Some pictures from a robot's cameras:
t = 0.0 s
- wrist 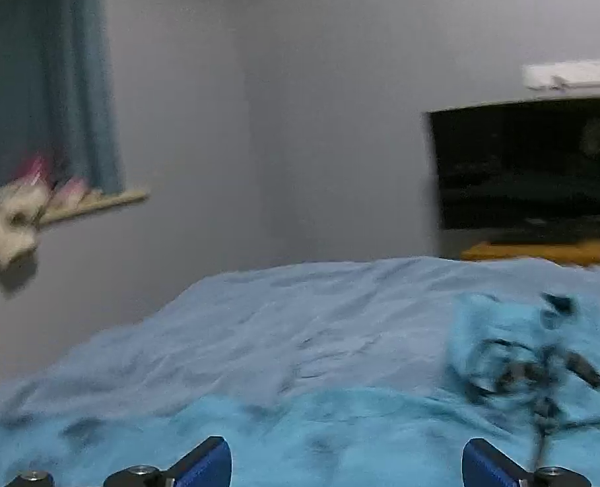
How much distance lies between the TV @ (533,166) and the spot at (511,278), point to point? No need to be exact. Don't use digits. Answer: One hundred one centimetres
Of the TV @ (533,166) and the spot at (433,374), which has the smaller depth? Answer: The spot at (433,374)
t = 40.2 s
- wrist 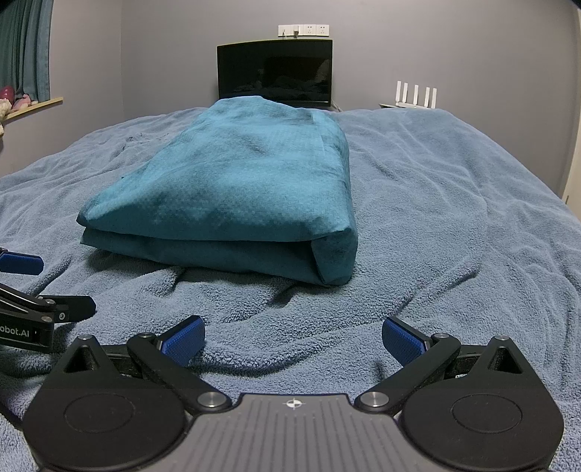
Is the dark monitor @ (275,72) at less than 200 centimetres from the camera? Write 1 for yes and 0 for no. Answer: 1
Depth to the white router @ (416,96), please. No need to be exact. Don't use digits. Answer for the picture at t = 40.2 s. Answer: One hundred sixty-two centimetres
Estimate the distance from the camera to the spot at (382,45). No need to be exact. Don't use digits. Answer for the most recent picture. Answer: One hundred fifty-two centimetres
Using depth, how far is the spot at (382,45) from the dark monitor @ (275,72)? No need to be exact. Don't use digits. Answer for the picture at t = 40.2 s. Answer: Seventy-six centimetres
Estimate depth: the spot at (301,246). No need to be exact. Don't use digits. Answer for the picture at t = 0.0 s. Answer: Three hundred ten centimetres
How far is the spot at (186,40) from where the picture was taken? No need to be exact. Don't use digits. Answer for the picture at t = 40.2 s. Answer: One hundred seventy-three centimetres
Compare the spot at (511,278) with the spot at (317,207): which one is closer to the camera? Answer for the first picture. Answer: The spot at (511,278)
